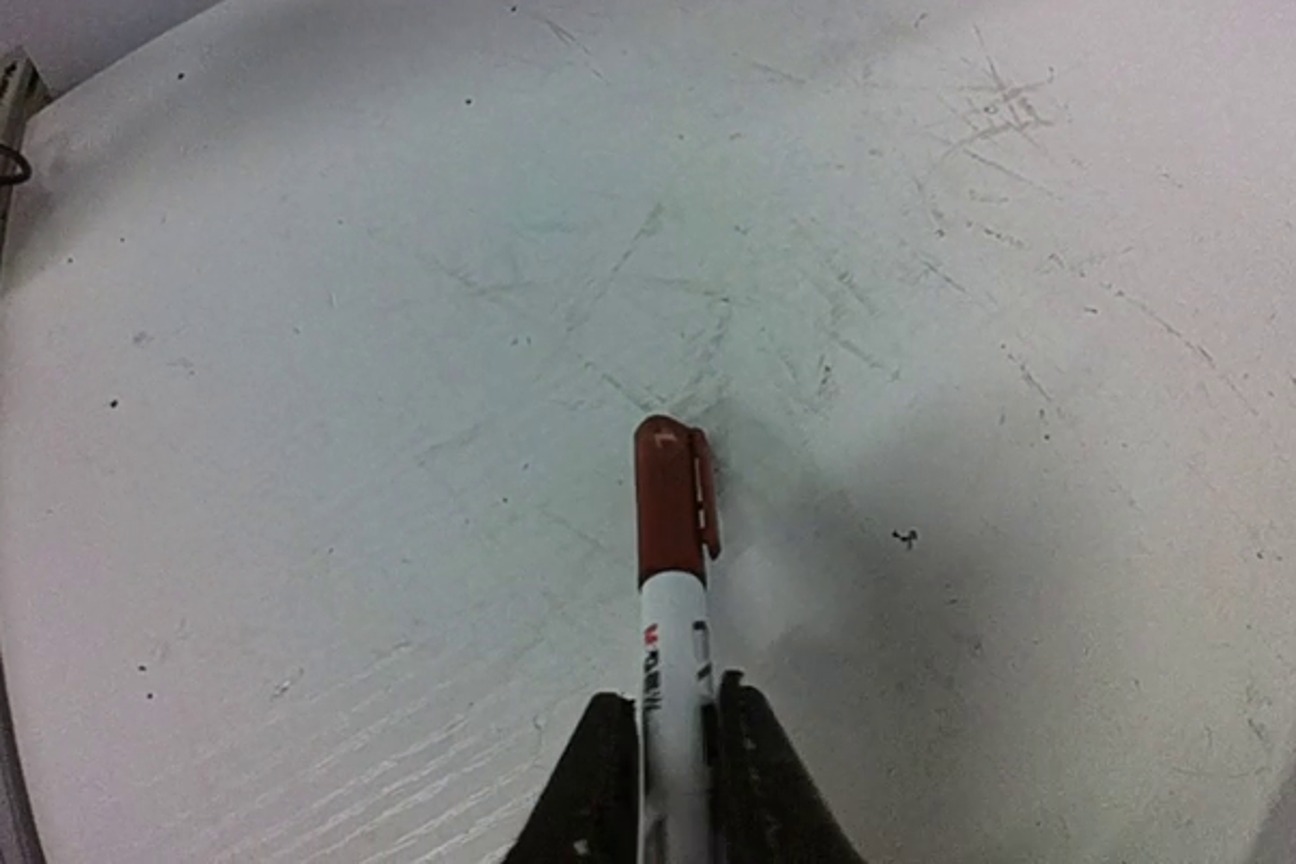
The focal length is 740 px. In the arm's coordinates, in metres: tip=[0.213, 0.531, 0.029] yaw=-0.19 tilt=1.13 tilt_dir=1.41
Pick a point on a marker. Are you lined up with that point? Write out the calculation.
Marker: pixel (675, 497)
Spot straight below the gripper: (689, 722)
Error right in the picture ≈ -0.003 m
Error up in the picture ≈ 0.042 m
Picture right, in the arm's axes = (cos(yaw), sin(yaw)) = (cos(-0.19), sin(-0.19)) = (0.982, -0.189)
Picture up, in the arm's axes = (-sin(yaw), cos(yaw)) = (0.189, 0.982)
Move = error right × picture right + error up × picture up = -0.003 × (0.982, -0.189) + 0.042 × (0.189, 0.982) = (0.005, 0.042) m
Target = tip + move = (0.213, 0.531) + (0.005, 0.042) = (0.218, 0.573) m
Distance to move = √(0.005² + 0.042²) = 0.042 m
Lined up (within 0.02 m)? 0.042 ≥ 0.02, so no
